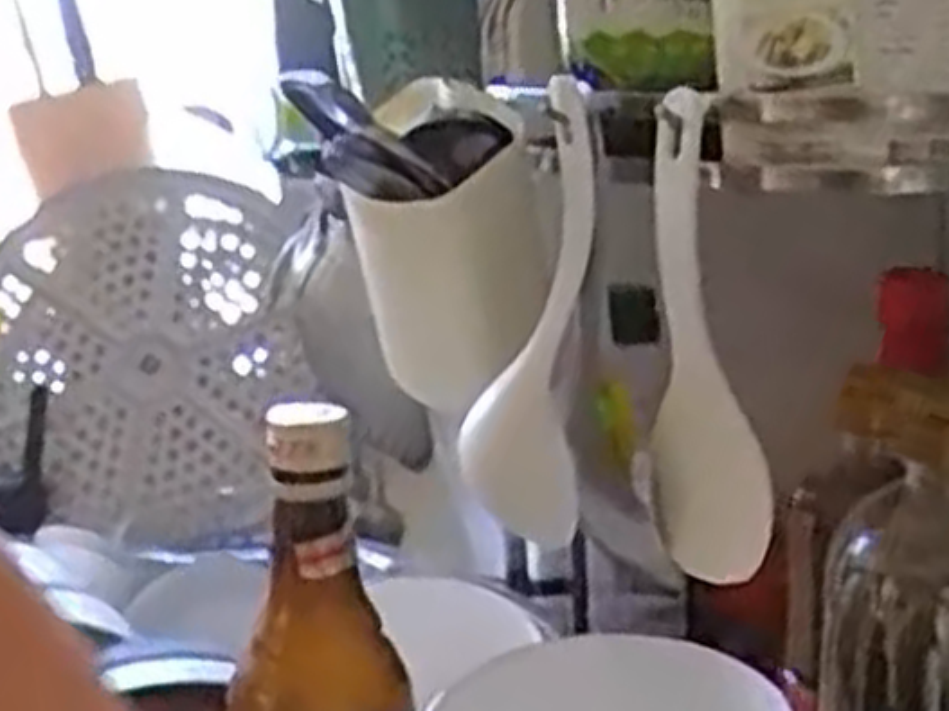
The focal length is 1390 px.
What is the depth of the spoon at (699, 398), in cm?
53.2
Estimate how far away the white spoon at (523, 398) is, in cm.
56.2
